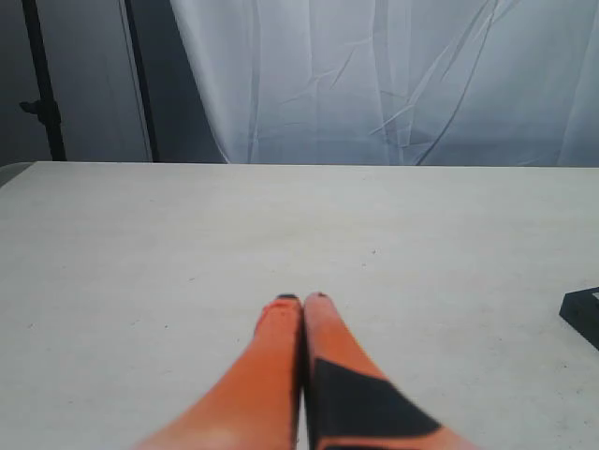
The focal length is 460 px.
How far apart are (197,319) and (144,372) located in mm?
64

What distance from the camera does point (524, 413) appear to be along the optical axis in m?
0.319

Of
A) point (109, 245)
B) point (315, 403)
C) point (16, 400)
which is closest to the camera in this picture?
point (315, 403)

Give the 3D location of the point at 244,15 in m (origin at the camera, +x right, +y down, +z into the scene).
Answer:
(-0.079, -0.277, 0.681)

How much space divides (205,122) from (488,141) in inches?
18.36

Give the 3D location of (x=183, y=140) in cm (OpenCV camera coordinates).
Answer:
(-26.2, -14.7, 105.9)

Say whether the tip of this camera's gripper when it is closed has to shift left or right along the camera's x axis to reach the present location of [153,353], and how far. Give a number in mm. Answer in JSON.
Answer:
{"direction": "left", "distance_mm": 116}

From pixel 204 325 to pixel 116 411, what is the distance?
0.309 ft

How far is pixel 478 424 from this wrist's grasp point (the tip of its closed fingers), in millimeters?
254

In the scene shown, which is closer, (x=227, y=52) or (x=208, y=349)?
(x=208, y=349)

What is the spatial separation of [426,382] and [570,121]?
57.7cm

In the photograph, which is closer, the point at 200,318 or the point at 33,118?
the point at 200,318

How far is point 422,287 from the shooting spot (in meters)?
0.439

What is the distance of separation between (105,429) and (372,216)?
35.8 cm

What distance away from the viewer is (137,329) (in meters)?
0.390

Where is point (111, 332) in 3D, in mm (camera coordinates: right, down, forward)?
(-156, 107, 388)

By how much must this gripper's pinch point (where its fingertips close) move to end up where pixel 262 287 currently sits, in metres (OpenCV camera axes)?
(-0.036, 0.047, 0.318)

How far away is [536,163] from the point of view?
77.3 cm

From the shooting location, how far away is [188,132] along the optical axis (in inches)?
41.10

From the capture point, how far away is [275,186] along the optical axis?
63.0 cm

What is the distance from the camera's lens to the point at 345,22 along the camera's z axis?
0.682 metres

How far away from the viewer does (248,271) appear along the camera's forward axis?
0.460m

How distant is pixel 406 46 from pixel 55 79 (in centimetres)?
73.8

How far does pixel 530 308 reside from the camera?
413mm

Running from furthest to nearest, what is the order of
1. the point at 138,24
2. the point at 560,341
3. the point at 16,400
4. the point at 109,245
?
the point at 138,24 → the point at 109,245 → the point at 560,341 → the point at 16,400

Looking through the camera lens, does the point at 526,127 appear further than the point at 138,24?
No

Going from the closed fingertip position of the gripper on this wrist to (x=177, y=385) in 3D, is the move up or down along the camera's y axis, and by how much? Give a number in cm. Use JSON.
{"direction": "down", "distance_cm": 10.1}
